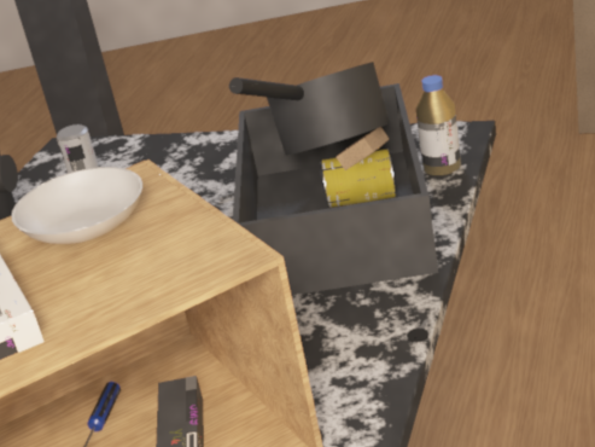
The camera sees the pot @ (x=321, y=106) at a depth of 1.56 metres.
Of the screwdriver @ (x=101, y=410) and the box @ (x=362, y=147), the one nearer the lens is the screwdriver.
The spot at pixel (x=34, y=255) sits 1.14 metres from the camera.
